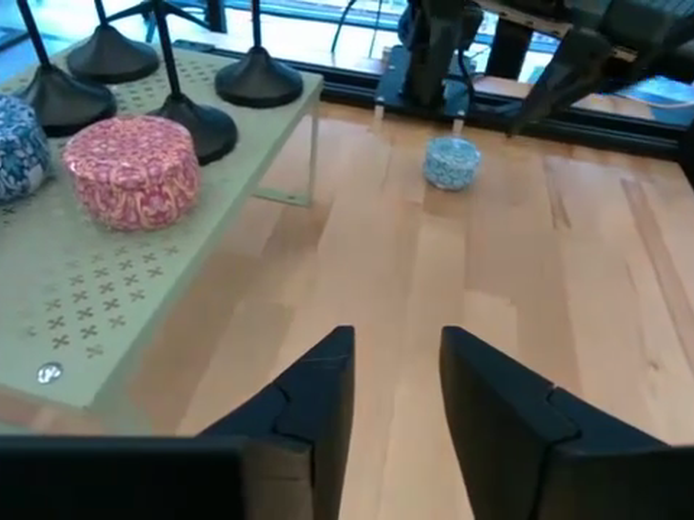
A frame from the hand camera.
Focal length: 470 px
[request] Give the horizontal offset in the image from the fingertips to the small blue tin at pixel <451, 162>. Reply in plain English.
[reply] Measured sideways from the fingers, the position of the small blue tin at pixel <451, 162> is 9.5 cm to the right.
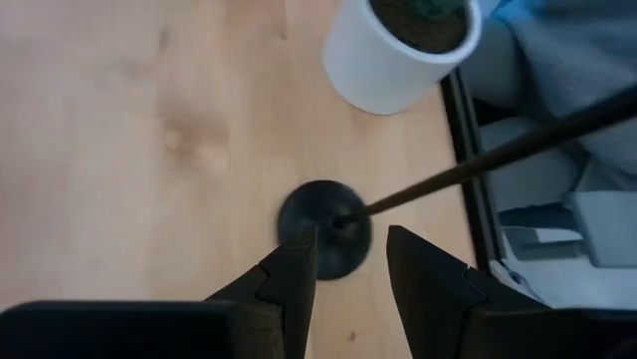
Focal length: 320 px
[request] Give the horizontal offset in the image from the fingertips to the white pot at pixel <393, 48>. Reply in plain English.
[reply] Measured sideways from the fingers, the position of the white pot at pixel <393, 48> is 3.5 cm to the right.
